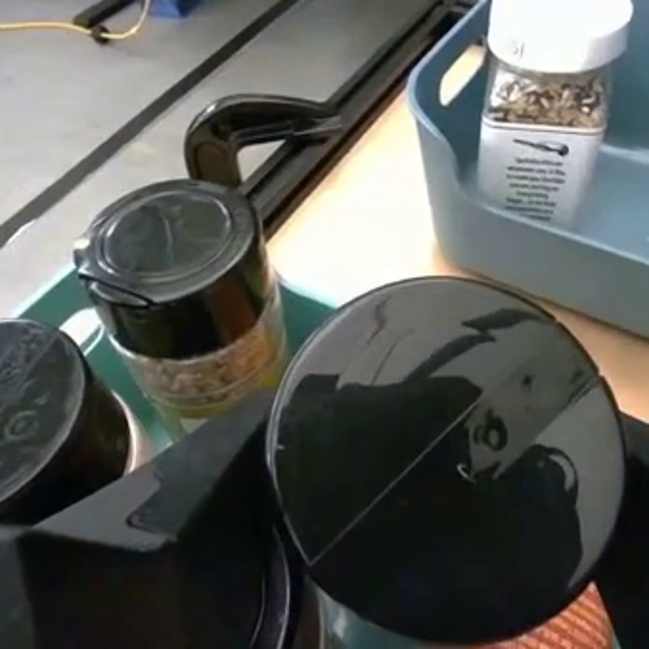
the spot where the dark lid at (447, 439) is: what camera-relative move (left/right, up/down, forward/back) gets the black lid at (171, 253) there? right by 5.3 cm; down by 2.9 cm; back by 6.8 cm
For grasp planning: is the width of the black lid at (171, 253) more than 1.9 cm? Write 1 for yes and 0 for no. 1
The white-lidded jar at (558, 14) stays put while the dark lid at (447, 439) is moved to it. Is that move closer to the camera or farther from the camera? farther
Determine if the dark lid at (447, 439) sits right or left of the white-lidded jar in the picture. left
